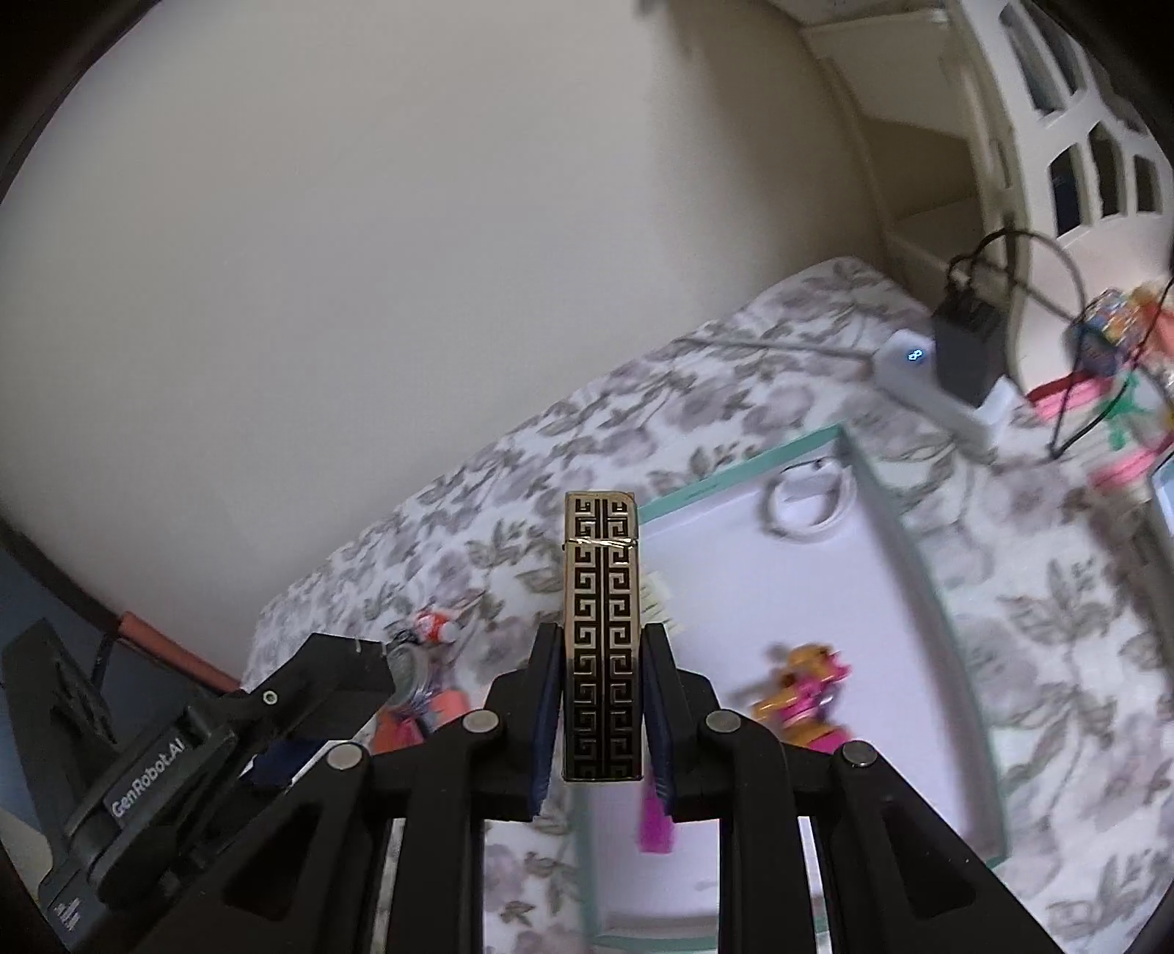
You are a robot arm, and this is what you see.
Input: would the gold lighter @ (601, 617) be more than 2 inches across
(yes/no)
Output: no
